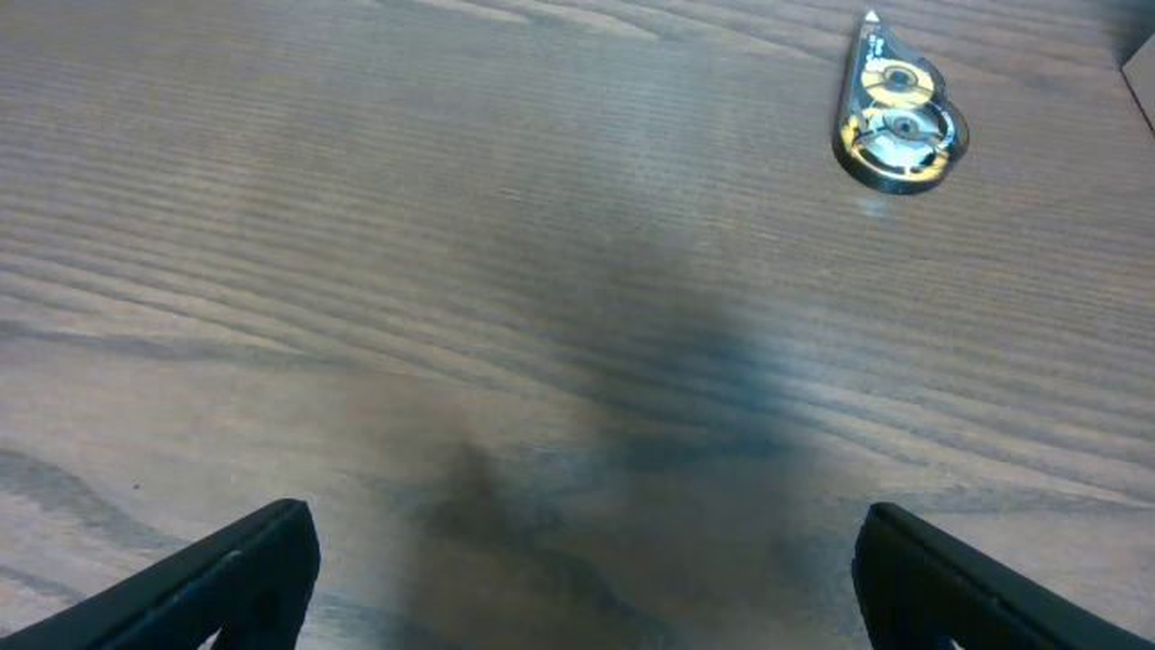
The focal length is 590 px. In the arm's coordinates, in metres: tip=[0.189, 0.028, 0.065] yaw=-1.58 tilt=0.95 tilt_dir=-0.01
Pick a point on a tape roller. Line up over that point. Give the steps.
Tape roller: pixel (899, 129)
Where the gripper would land: (576, 578)
Error right in the picture ≈ 0.123 m
Error up in the picture ≈ 0.159 m
Picture right, in the arm's axes = (cos(yaw), sin(yaw)) = (cos(-1.58), sin(-1.58)) = (-0.009, -1.000)
Picture up, in the arm's axes = (-sin(yaw), cos(yaw)) = (1.000, -0.009)
Move = error right × picture right + error up × picture up = 0.123 × (-0.009, -1.000) + 0.159 × (1.000, -0.009) = (0.158, -0.124) m
Goal = tip + move = (0.189, 0.028) + (0.158, -0.124) = (0.347, -0.096) m
Length of the move = √(0.158² + (-0.124)²) = 0.201 m
Lined up already (within 0.02 m)? 0.201 ≥ 0.02, so no
